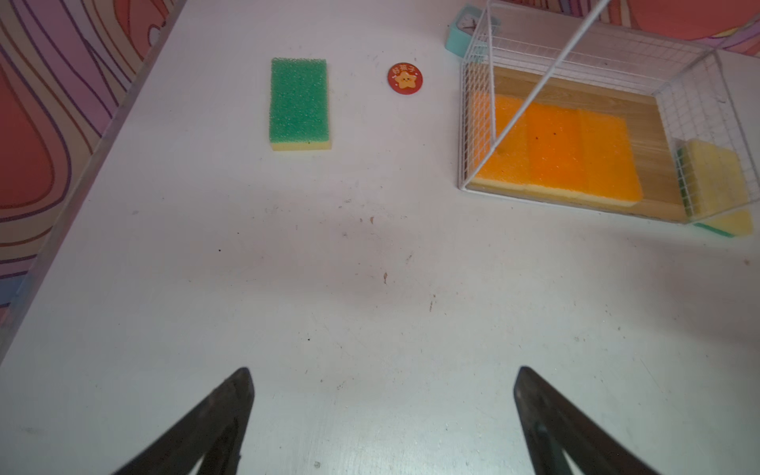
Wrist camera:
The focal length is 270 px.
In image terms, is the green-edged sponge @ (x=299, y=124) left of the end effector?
yes
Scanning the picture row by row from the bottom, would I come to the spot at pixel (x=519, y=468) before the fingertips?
yes
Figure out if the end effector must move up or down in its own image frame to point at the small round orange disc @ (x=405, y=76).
up
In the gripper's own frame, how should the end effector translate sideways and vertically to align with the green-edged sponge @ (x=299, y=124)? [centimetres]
9 cm to the left, 5 cm up
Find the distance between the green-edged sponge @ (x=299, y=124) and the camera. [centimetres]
~31 cm
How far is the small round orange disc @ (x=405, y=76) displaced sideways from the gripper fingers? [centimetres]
4 cm to the right
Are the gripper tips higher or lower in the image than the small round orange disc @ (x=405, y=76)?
lower
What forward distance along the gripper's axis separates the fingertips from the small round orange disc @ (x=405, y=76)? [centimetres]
~36 cm
